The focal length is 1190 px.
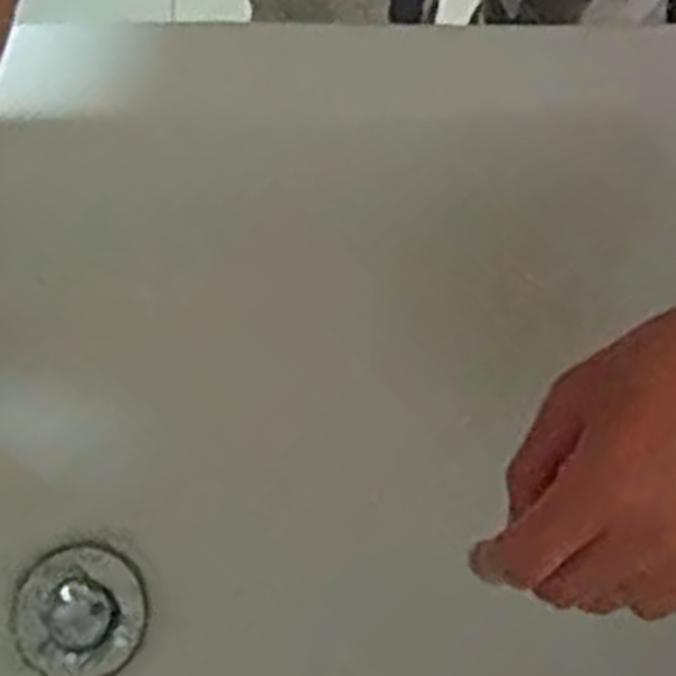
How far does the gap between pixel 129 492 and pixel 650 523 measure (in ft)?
0.948

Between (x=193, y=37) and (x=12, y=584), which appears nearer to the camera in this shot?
(x=193, y=37)

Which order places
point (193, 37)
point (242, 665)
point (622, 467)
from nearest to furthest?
1. point (622, 467)
2. point (193, 37)
3. point (242, 665)

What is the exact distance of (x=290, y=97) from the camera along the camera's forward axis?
49.3 cm

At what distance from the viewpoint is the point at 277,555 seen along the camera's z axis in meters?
0.584

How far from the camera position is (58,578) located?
0.582 metres

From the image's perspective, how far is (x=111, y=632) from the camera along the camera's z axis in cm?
57.5

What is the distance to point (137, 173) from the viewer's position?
519 millimetres

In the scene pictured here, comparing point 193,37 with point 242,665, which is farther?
point 242,665

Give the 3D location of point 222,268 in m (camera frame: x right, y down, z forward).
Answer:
(-0.053, -0.032, 0.543)

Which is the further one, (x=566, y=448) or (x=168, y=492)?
(x=168, y=492)

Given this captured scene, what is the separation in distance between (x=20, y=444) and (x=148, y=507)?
0.228ft

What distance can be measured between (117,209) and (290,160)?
83mm

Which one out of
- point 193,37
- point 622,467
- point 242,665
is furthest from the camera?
point 242,665

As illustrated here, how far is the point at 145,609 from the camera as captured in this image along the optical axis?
1.900 ft

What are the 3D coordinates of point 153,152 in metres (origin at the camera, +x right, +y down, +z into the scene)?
(-0.080, -0.081, 0.512)

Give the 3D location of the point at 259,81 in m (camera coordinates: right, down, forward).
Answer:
(-0.033, -0.107, 0.490)

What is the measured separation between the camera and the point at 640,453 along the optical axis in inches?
15.32

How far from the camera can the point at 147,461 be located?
0.591 meters

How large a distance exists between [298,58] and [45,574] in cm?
27.8

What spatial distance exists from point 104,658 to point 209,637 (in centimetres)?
5.0

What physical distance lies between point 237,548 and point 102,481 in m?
0.074

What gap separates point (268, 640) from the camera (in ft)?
1.867
